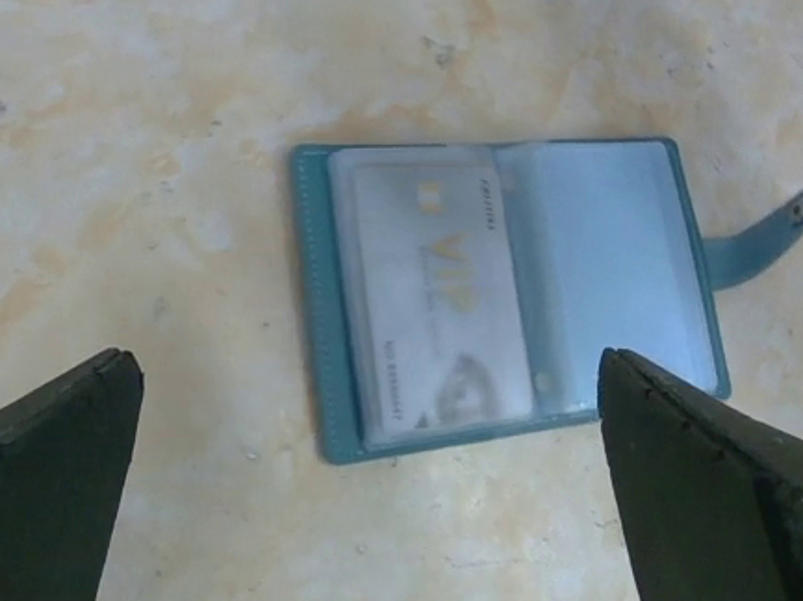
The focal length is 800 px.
which way from the pale credit card at (447, 345) is the gripper in the image, left or right? left
Judging by the picture, is the gripper right of the card holder at (501, 256) or left of it? left
